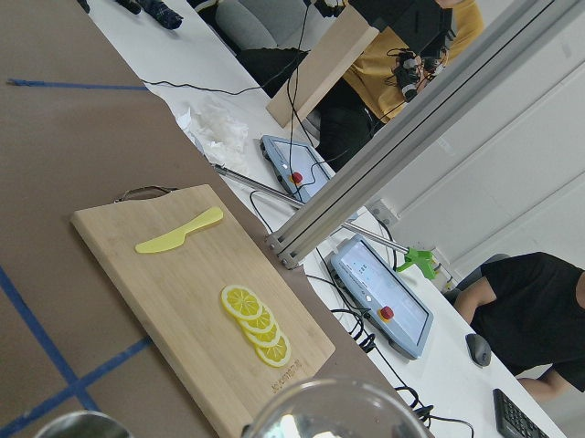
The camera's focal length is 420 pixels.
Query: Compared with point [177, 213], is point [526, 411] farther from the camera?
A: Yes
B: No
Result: A
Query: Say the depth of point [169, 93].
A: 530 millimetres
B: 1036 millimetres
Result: B
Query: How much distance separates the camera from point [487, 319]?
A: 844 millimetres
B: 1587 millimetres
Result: B
